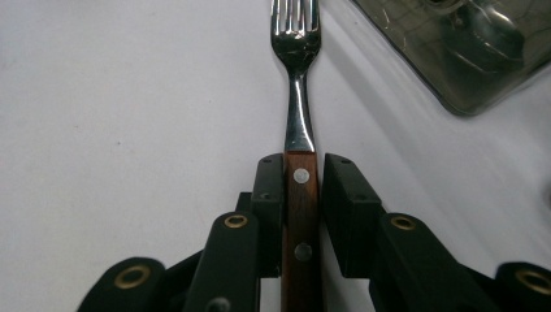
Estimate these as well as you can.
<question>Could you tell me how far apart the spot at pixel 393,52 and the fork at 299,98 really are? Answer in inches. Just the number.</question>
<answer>2.1</answer>
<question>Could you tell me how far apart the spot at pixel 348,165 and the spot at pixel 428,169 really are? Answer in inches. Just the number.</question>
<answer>1.8</answer>
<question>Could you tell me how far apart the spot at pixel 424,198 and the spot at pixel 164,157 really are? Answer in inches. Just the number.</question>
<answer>4.1</answer>
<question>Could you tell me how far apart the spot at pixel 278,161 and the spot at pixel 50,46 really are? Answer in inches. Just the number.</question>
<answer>5.4</answer>
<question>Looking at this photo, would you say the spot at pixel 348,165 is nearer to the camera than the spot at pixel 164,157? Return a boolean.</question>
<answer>True</answer>
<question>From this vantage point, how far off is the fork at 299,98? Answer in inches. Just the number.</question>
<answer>4.7</answer>
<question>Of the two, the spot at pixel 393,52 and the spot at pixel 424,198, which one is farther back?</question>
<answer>spot at pixel 393,52</answer>
